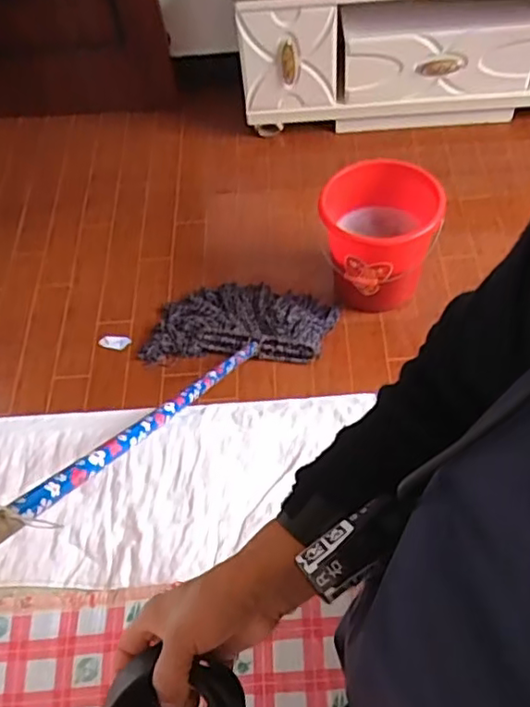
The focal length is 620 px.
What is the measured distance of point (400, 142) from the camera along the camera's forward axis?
2139 millimetres

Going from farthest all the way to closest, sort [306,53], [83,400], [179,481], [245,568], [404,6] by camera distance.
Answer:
[306,53] > [404,6] > [83,400] > [179,481] > [245,568]

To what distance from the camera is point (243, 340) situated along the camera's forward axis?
1.662m

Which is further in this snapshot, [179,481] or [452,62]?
[452,62]

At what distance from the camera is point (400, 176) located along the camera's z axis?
1.629m

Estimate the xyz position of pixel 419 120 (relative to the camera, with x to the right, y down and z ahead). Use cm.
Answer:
(50.0, -71.0, 211.4)

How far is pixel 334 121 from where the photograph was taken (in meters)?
2.127

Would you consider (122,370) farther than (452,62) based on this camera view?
No

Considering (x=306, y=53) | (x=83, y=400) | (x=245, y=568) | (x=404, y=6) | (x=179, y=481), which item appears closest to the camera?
(x=245, y=568)

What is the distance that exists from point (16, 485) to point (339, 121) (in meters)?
1.620

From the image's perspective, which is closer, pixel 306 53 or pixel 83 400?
pixel 83 400

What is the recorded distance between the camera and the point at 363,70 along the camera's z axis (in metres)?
2.016

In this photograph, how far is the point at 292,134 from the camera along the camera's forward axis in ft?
7.157

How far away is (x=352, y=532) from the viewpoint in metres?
0.341

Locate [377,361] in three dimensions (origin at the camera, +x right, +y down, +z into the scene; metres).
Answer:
(0.294, 0.034, 1.598)

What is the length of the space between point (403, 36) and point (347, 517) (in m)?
1.863

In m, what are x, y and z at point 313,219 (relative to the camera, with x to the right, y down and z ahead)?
(0.148, -0.367, 1.907)

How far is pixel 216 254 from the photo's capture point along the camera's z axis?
6.156ft

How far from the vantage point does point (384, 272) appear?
157.4 cm

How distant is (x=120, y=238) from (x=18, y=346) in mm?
583

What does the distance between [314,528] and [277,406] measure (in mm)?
649

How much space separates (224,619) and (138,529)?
54.3 cm

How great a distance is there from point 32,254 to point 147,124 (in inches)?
24.25
